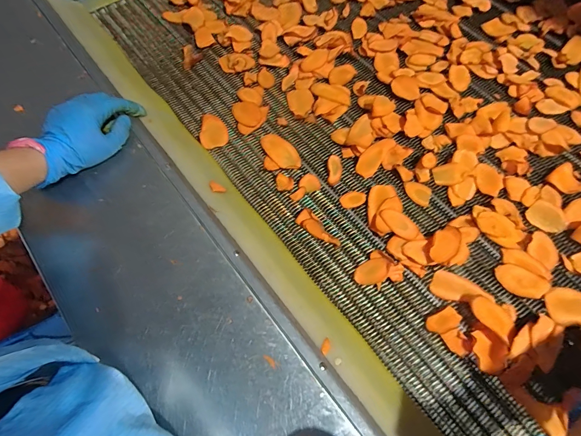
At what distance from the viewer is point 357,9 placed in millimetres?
640

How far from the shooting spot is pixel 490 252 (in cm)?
44.0

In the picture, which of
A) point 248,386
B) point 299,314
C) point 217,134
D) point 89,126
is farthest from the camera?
point 217,134

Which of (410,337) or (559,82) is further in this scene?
(559,82)

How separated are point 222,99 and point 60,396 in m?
0.471

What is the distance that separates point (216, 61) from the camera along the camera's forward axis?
1.916 feet

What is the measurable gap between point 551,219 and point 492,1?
502 millimetres

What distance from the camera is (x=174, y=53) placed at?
0.599 meters

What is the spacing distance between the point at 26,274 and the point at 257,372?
1.072 meters

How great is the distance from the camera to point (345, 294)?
42.5 cm

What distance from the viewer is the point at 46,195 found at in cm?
42.2

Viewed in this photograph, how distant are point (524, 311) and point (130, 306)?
0.489 meters

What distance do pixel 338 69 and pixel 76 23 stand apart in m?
0.512

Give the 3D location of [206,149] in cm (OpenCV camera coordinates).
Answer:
(-13.7, -11.2, 51.6)

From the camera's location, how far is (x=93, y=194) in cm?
42.7

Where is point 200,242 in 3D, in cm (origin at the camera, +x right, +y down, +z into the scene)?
(-11.4, 3.1, 39.5)

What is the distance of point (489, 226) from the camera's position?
438 mm

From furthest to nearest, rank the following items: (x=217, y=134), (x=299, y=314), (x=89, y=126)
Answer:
(x=217, y=134) → (x=89, y=126) → (x=299, y=314)

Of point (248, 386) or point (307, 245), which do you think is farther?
point (307, 245)

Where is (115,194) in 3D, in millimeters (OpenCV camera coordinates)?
(-235, -31, 423)

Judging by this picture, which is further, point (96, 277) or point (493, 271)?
point (493, 271)

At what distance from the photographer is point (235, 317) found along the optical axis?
358mm

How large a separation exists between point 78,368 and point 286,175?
1.129ft
